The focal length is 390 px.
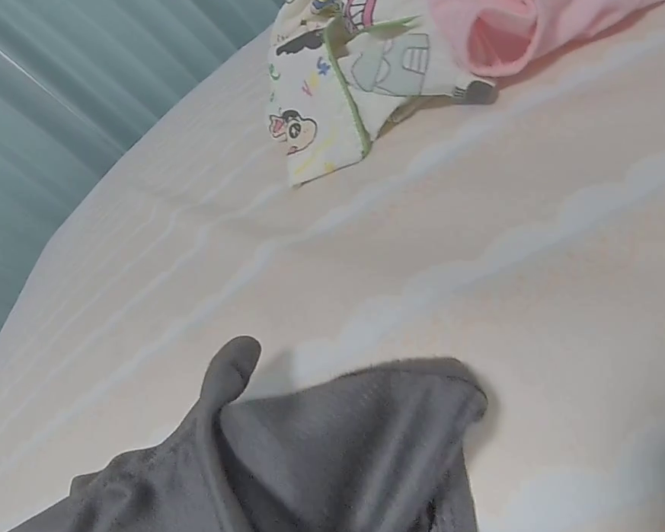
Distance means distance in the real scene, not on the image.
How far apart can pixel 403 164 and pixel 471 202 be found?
0.053m

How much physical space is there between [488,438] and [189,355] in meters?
0.152

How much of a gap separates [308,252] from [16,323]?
85.2 cm

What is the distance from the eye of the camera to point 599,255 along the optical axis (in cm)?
11.1

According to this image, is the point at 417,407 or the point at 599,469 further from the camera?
the point at 417,407

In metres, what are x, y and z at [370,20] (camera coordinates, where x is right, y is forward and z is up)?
(0.025, 0.233, 0.149)

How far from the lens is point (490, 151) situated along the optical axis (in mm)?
169

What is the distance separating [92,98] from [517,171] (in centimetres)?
167.0

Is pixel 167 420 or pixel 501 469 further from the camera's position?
pixel 167 420

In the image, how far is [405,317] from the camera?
134mm

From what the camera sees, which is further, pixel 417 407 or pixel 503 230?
pixel 503 230

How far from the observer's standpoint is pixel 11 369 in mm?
472

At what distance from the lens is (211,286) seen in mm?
226

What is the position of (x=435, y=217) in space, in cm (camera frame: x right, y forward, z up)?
(4.1, 16.0, 2.0)

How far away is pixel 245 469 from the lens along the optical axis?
0.119 meters

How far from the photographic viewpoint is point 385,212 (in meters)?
0.179

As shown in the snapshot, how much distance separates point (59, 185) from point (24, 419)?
5.237ft

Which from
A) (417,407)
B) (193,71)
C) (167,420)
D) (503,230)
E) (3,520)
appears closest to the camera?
(417,407)

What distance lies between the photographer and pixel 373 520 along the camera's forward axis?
99mm

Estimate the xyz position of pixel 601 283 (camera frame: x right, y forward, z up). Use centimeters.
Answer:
(7.7, 10.4, -0.1)

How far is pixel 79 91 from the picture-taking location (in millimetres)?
1331

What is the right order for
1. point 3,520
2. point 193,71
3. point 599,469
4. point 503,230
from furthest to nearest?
point 193,71, point 3,520, point 503,230, point 599,469

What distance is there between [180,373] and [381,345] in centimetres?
11.3
